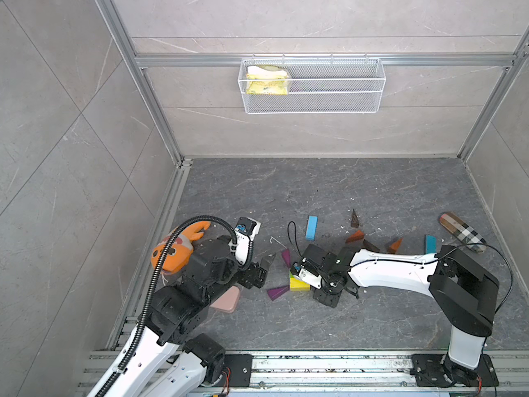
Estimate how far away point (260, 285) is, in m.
0.644
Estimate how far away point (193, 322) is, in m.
0.487
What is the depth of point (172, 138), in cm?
117.3
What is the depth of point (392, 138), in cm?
119.9
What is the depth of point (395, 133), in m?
1.178
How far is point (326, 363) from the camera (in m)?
0.765
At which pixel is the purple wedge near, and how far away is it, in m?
(274, 293), 0.858 m
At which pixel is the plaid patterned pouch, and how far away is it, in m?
(466, 235), 0.966 m
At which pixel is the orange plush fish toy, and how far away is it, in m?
(182, 247), 0.884 m
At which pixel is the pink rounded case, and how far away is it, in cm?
(228, 302), 83.9 cm
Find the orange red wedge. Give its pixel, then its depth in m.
(359, 235), 0.982 m
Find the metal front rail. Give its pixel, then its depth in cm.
(516, 370), 76.2 cm
